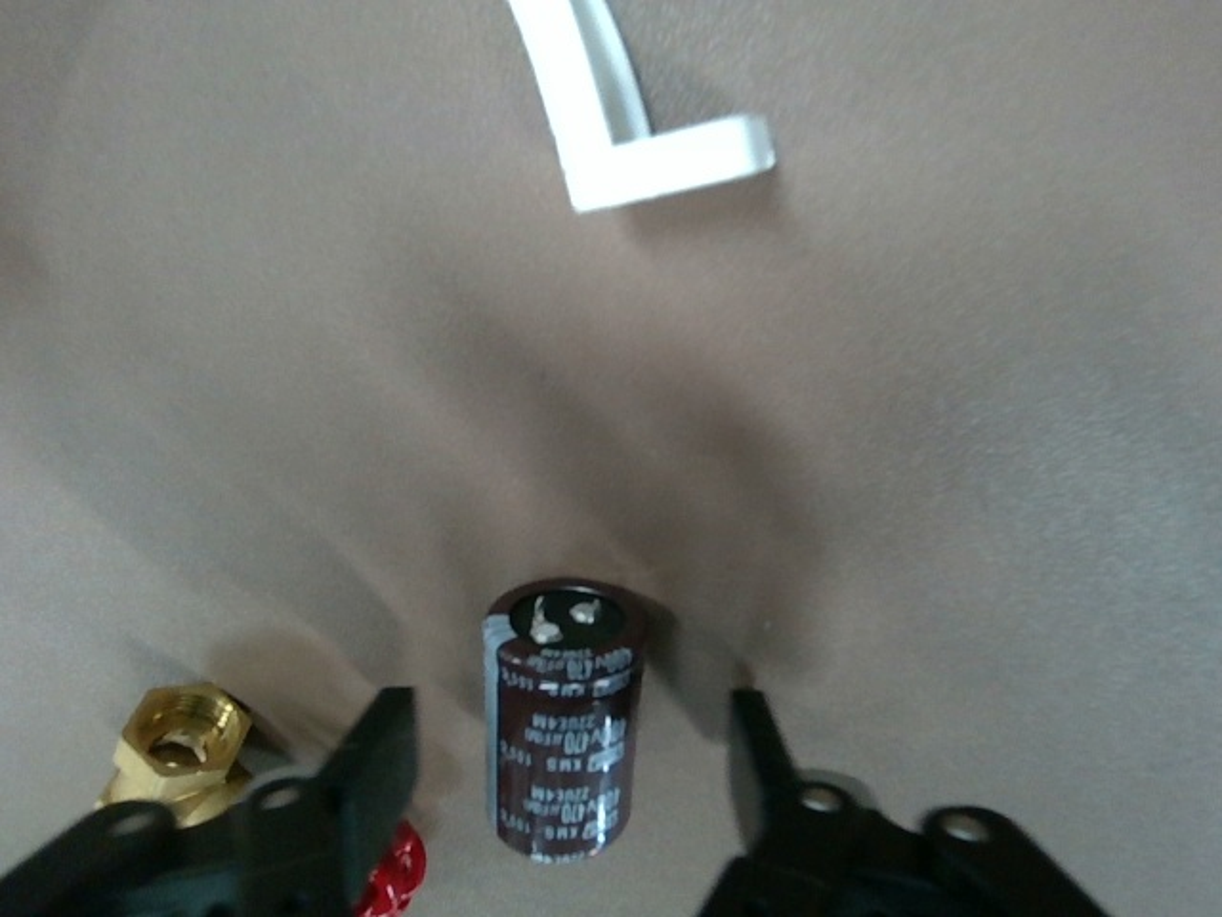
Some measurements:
Can you tell me if the capacitor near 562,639 is narrow enough for a gripper that opens to 4 centimetres? Return a boolean.
Answer:
true
If you use the brass valve near 176,753 as a reference, is the red valve near 396,877 on the left or the right in the photo?
Answer:
right
Versus the brass valve near 176,753, is the capacitor further right or further left in the image?
Answer:
right
Which vertical direction in the frame gets the red valve near 396,877 over to the capacitor?
Answer:
up
